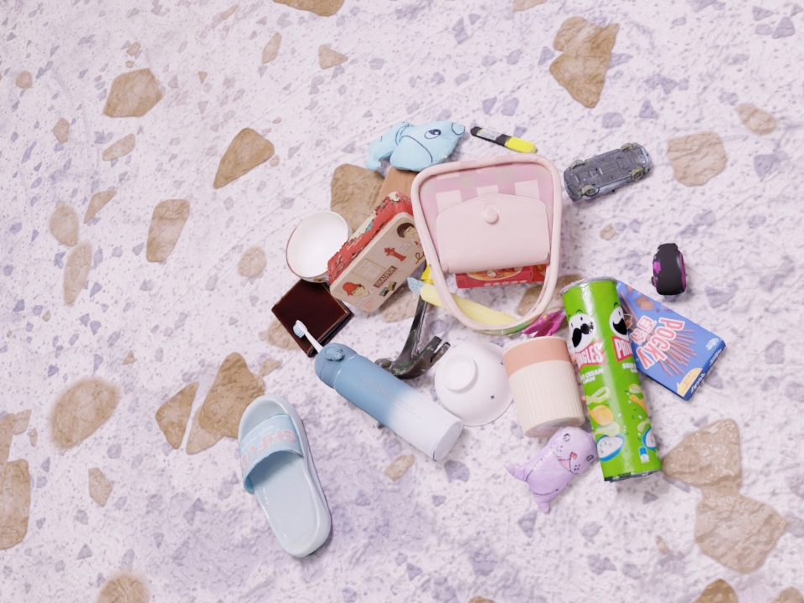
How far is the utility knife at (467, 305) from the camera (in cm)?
103.1
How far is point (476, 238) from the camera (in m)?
0.942
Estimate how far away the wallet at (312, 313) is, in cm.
119.1
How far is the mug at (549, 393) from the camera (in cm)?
95.9
